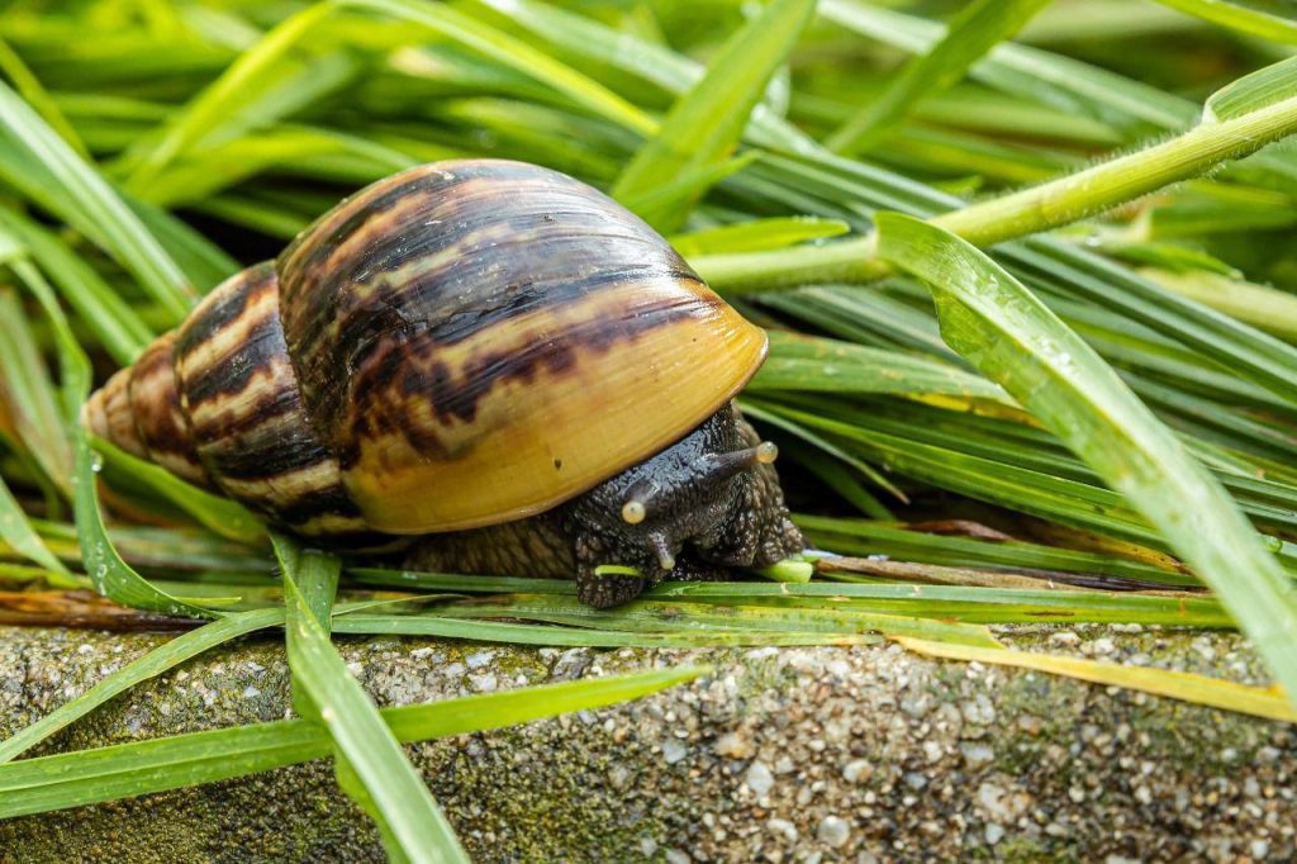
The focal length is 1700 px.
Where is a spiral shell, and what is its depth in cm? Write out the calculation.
Pixel: (435, 359)
Edge pixels: (88, 421), (736, 312)
Span in the image = √((736 − 88)² + (421 − 312)²) = 657 px
Real span ≈ 8.0 cm
Distance from the camera = focal length × real span / span in the image = 1700 × 8.0 / 657 = 20.7 cm
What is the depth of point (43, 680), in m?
0.212
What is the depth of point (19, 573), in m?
0.235
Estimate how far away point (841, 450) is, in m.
0.234
